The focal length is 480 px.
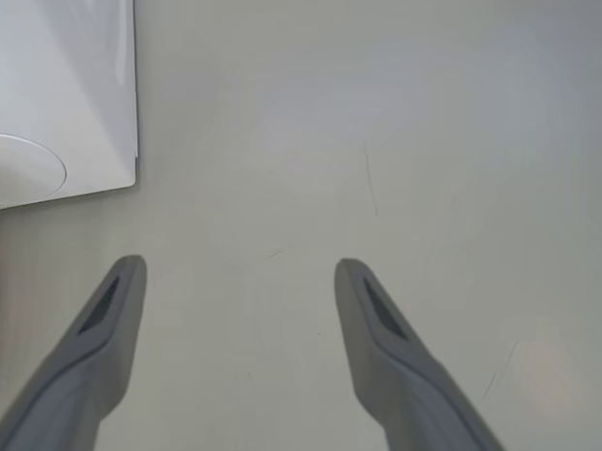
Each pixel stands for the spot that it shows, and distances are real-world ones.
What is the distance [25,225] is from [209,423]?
26.9cm

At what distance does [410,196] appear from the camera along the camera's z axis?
47.2 cm

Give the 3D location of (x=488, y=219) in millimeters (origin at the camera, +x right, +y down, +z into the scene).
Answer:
(167, -6, 463)

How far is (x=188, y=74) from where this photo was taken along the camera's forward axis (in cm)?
54.3

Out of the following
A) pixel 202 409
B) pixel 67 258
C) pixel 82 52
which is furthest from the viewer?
pixel 67 258

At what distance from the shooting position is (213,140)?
1.649ft

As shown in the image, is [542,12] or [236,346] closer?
[236,346]

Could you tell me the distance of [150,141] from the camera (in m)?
0.498

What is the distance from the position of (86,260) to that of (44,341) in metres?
0.082

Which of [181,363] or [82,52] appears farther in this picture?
[181,363]

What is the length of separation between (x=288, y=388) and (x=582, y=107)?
1.326 ft

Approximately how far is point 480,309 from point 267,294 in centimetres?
17.6

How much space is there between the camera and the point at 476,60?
548 mm

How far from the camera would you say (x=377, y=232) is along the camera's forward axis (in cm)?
45.6

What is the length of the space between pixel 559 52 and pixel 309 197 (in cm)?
32.8

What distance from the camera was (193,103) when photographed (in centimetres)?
52.5

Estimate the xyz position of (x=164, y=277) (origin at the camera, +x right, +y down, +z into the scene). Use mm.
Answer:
(-125, 49, 432)

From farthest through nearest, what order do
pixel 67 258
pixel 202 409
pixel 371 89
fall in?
1. pixel 371 89
2. pixel 67 258
3. pixel 202 409

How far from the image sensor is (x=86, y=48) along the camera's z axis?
343 millimetres

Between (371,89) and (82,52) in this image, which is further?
(371,89)

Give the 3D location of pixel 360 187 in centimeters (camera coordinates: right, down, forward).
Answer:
(5.7, -3.7, 47.8)

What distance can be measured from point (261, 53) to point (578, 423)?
460mm

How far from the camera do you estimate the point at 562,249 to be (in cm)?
45.0
